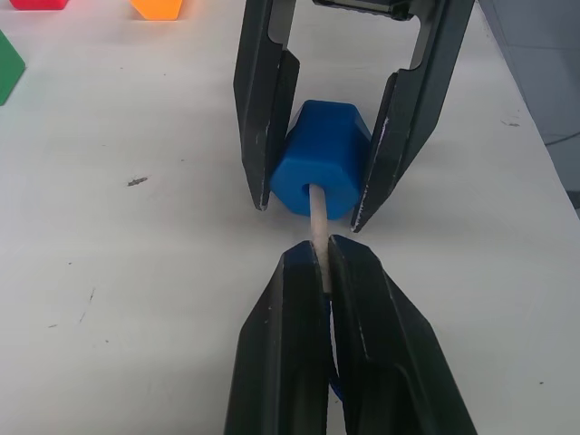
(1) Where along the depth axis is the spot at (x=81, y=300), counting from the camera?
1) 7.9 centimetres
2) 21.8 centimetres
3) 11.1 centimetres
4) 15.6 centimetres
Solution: 3
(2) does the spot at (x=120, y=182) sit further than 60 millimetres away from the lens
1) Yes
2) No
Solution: 1
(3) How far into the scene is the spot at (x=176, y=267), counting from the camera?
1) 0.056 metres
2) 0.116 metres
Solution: 2
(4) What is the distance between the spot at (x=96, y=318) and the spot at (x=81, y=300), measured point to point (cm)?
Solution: 0.9 centimetres
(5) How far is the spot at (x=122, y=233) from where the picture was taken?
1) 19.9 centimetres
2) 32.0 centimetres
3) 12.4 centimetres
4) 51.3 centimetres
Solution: 3
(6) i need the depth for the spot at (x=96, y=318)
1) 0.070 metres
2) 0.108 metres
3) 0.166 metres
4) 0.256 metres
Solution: 2
